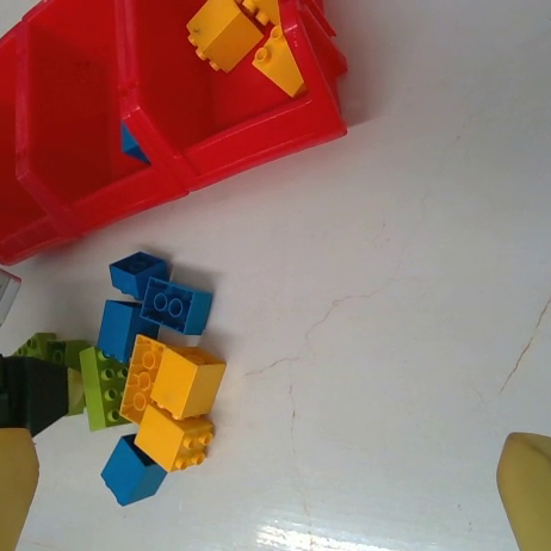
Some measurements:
Operator: From the wrist camera's view, toward which side should the square yellow-orange brick @ (190, 375) be moved to get in line with the gripper?
Robot: right
Operator: Is the yellow-orange lego @ (174, 441) too far for the gripper's fingertips, given they can travel 50 cm at most? Reply YES or NO.
Robot: NO
Operator: Should the gripper move down or up in the image to stay away from the blue lego @ (132, 476)?
Robot: up
Operator: What's the horizontal direction, as seen in this image, that the blue lego @ (132, 476) should be moved to line up with the gripper?
Robot: right
Operator: If the blue brick @ (129, 273) were slid to the blue lego @ (132, 476), which way would it move in the image, down or up?
Robot: down
Operator: Would moving the blue brick @ (129, 273) left or right bring it to the horizontal centre of the image?
Robot: right
